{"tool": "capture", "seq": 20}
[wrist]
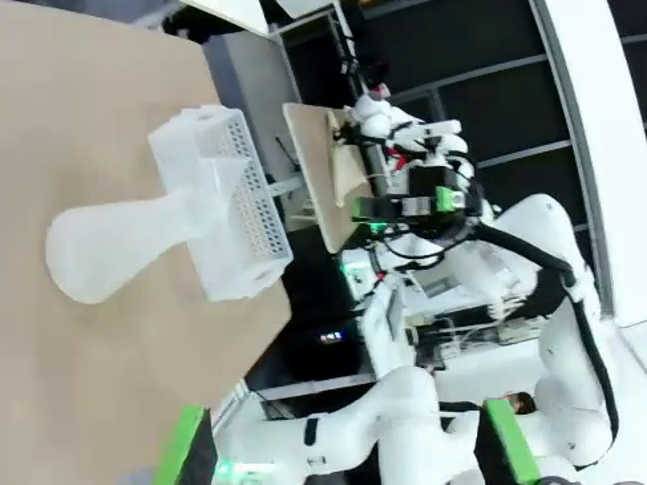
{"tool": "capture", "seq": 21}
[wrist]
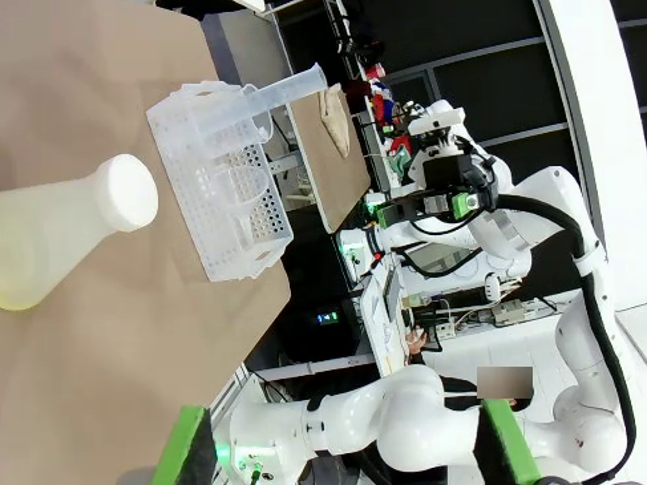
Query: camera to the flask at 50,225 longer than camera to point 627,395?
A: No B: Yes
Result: A
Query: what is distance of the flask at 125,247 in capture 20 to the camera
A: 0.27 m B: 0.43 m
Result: B
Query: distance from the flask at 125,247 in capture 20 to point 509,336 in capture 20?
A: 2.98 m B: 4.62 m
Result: B
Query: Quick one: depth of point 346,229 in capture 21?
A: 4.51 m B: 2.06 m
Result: B
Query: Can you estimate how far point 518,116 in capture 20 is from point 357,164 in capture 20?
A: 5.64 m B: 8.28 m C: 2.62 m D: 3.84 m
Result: C
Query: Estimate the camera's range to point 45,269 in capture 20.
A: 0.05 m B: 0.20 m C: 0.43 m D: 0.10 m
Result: C
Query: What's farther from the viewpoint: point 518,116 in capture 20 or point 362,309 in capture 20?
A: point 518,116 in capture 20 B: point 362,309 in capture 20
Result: A
